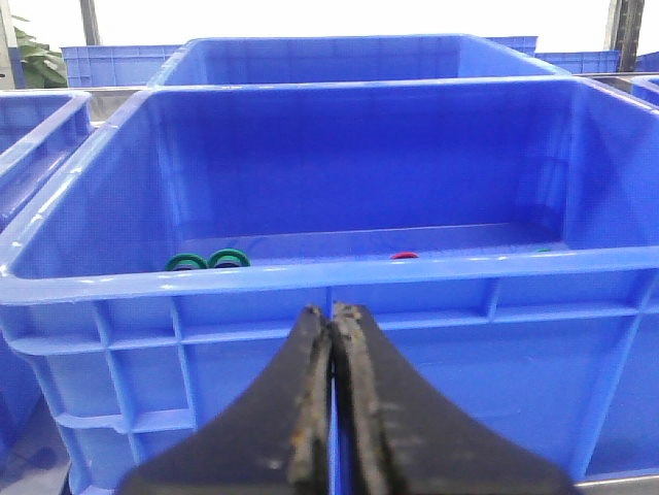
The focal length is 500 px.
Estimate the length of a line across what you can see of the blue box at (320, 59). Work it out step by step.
Physical span ≈ 43.0 cm
Opposite edges: (166, 62), (525, 56)
Apparent span = √((525 - 166)² + (62 - 56)²) = 359 px
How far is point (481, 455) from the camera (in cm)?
6.1
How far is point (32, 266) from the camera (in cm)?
23.2
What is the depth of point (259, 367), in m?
0.225
